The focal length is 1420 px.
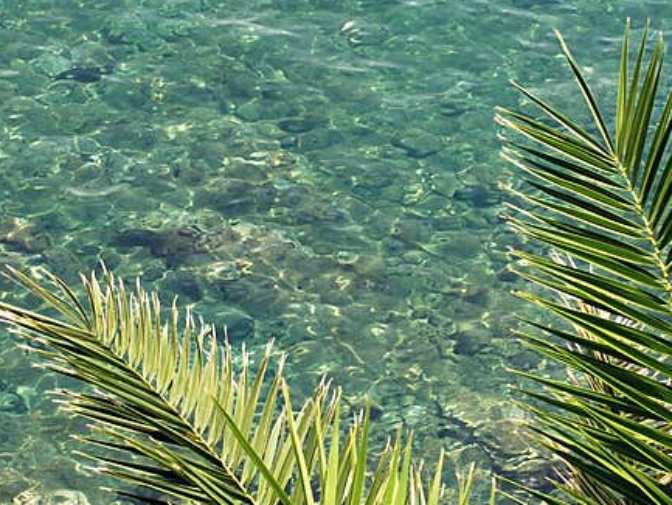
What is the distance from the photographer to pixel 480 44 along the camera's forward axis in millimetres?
15501

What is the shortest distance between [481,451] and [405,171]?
3.80 metres

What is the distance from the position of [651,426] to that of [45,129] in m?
10.9

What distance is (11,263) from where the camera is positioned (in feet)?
41.6

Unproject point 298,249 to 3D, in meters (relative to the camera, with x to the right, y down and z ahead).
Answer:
(-0.34, -0.03, 12.95)

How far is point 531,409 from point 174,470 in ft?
4.04

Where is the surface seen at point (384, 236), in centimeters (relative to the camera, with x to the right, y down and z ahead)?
(45, -14, 1314)

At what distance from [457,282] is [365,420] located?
26.9ft

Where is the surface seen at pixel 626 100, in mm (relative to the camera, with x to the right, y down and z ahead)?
(971, -509, 4720)

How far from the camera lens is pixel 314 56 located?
1533 cm

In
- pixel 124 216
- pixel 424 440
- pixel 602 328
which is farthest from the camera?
pixel 124 216

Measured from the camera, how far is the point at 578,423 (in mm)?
4505

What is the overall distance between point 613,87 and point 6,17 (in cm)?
664

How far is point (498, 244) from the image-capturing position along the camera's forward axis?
1300cm

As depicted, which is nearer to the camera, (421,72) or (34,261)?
(34,261)

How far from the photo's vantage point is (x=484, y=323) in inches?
480

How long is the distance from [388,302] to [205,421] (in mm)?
7420

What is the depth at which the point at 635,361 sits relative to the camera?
14.4 ft

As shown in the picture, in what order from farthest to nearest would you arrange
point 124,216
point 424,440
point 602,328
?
point 124,216
point 424,440
point 602,328

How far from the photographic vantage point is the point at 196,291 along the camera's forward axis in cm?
1246

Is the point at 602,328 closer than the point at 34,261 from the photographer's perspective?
Yes

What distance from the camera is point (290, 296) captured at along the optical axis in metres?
12.5

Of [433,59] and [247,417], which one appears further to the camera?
[433,59]
